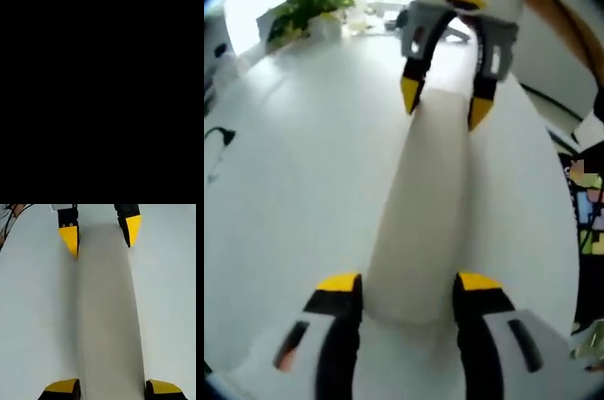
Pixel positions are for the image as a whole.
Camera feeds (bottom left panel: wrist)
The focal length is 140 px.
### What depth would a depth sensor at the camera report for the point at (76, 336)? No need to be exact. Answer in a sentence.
The image puts the point at (76, 336) at a depth of 14 cm.

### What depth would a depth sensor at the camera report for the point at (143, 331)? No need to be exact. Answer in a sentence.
The image puts the point at (143, 331) at a depth of 14 cm.

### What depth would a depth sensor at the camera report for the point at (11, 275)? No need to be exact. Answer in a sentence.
The image puts the point at (11, 275) at a depth of 19 cm.

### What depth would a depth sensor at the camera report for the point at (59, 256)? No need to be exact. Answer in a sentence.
The image puts the point at (59, 256) at a depth of 19 cm.

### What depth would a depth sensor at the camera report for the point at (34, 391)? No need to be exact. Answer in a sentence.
The image puts the point at (34, 391) at a depth of 12 cm.

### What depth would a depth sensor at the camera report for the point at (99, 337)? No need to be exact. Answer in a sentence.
The image puts the point at (99, 337) at a depth of 11 cm.

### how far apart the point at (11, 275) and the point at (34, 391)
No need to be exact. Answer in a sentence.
The direct distance between the point at (11, 275) and the point at (34, 391) works out to 18 cm.

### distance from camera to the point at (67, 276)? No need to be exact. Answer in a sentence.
The point at (67, 276) is at a depth of 18 cm.

